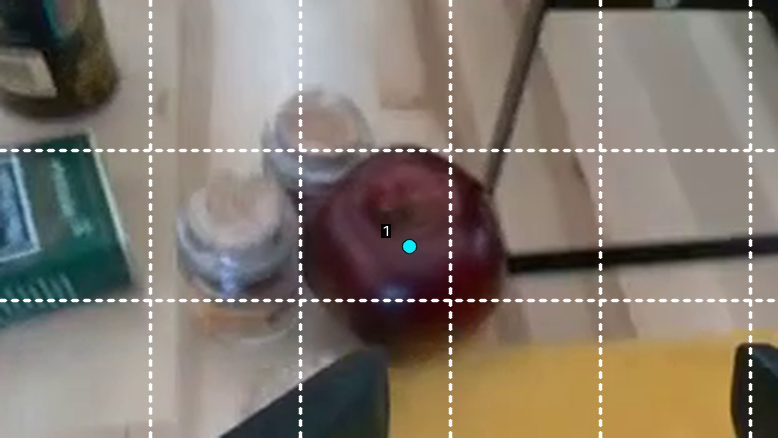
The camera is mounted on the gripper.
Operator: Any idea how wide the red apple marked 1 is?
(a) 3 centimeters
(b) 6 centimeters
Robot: (b)
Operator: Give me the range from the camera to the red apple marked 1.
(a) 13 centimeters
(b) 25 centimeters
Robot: (b)
